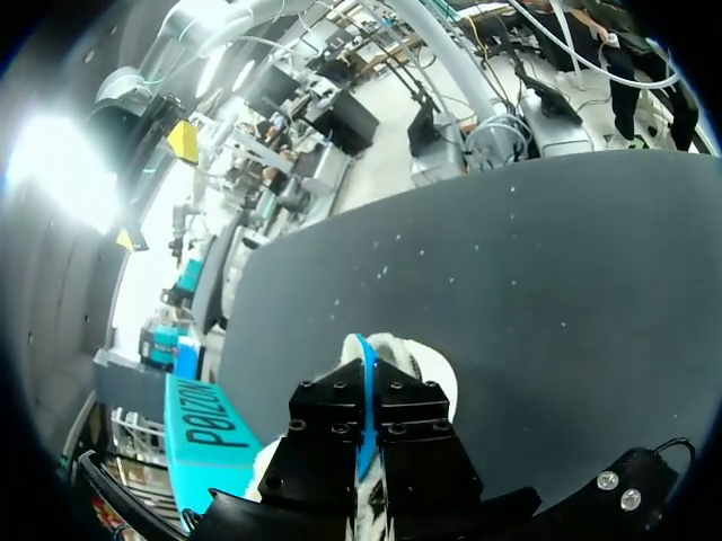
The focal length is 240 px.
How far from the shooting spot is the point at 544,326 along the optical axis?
0.125 m

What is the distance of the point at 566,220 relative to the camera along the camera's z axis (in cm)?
13.0

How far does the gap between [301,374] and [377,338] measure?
0.173m

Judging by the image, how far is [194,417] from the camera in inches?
10.96

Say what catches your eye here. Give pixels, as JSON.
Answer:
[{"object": "thin blue strip", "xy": [369, 397]}]

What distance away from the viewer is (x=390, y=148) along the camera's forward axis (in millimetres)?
1715

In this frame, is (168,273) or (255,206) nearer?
(255,206)

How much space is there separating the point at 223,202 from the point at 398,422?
4.169 metres

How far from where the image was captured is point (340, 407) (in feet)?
0.243

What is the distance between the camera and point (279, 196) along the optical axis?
85.66 inches

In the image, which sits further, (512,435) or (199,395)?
(199,395)

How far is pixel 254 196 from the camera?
3.382 metres

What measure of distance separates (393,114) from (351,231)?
88.92 inches

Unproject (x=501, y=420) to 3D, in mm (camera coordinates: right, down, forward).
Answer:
(89, 96, 120)

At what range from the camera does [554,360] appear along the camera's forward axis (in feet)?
0.365

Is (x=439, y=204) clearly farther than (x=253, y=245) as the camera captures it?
No

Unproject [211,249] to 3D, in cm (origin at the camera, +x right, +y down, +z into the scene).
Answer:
(-146.6, -25.9, 188.5)

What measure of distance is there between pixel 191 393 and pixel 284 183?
225.5 cm
